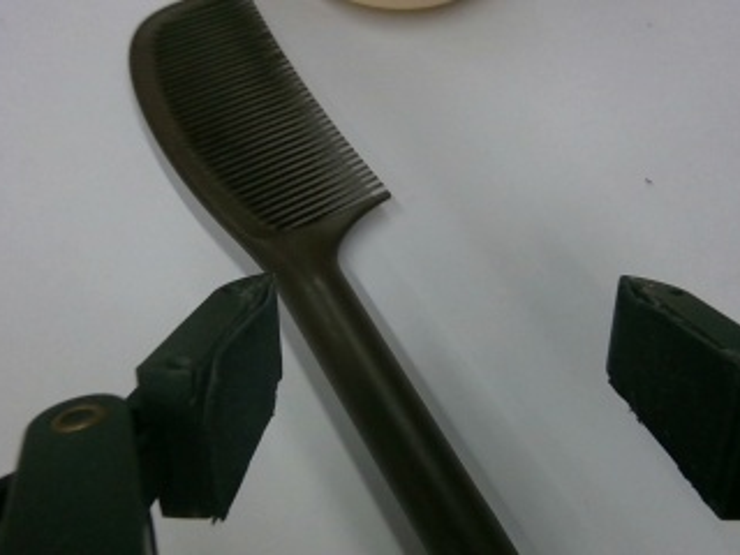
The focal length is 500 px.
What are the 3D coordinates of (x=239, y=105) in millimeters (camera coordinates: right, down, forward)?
(-44, -58, 172)

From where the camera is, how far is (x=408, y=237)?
0.159 metres

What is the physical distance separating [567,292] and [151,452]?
0.413ft

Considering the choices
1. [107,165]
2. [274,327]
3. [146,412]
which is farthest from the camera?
[107,165]

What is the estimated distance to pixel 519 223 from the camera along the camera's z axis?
161 mm

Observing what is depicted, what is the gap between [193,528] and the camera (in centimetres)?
13.2

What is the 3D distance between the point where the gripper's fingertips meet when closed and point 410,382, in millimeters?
41

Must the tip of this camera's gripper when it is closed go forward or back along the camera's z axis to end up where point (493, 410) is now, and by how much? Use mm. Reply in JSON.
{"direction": "forward", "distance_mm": 31}

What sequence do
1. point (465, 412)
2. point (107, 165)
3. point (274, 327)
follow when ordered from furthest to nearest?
point (107, 165) > point (465, 412) > point (274, 327)

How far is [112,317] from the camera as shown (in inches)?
5.91

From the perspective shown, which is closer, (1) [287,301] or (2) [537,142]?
(1) [287,301]

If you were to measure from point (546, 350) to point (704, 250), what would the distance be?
6.6 cm

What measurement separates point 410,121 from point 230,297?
0.109m

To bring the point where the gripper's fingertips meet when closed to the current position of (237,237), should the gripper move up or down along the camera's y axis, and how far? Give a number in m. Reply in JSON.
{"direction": "up", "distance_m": 0.019}

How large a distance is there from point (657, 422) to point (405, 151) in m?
0.117

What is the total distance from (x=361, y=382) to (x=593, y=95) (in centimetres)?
13.2

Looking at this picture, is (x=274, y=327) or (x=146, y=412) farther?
(x=274, y=327)

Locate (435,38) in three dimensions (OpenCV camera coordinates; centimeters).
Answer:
(2.5, -8.9, 18.4)

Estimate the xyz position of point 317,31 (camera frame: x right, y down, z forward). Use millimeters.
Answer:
(-19, -90, 184)

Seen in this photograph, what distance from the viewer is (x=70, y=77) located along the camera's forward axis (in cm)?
17.7

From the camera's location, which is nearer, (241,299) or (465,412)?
(241,299)

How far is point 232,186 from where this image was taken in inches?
6.34

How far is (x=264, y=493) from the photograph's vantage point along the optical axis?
0.135 m

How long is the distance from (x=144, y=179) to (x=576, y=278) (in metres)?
0.141

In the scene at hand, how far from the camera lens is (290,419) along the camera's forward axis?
141 mm

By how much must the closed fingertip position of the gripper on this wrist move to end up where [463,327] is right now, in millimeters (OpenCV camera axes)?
(12, 9, 38)

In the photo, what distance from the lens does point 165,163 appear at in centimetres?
16.6
